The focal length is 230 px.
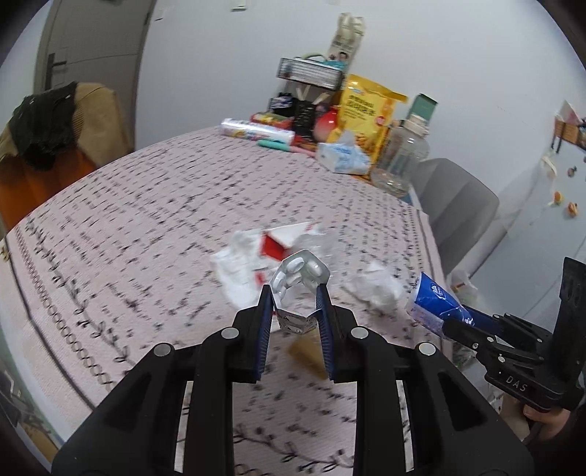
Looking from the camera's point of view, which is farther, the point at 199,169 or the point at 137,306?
the point at 199,169

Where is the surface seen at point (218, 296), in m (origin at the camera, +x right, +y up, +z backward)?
(-0.074, -0.062, -0.211)

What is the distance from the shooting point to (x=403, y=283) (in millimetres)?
301

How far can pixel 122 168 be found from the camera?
0.327 metres

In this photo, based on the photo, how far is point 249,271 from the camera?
0.213 metres

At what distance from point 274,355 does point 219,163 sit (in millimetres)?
374

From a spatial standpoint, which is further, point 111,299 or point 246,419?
point 111,299

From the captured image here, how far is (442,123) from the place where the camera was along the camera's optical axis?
2.441ft

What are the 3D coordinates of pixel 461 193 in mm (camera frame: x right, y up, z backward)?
(669, 163, -701)

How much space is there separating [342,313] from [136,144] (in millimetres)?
2015

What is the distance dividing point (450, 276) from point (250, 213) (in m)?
1.176

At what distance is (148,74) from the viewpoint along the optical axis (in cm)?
104.6

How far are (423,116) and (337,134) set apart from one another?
418mm

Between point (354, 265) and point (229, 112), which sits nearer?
point (354, 265)

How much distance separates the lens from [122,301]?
0.166m

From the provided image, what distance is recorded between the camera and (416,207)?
0.570 metres

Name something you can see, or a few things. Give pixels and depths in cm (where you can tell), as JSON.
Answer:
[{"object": "patterned tablecloth", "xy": [147, 220], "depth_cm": 25.5}, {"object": "wire rack", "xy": [311, 71]}, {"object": "silver pill blister pack", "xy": [299, 276], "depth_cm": 12.7}]

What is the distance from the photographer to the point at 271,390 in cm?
15.4
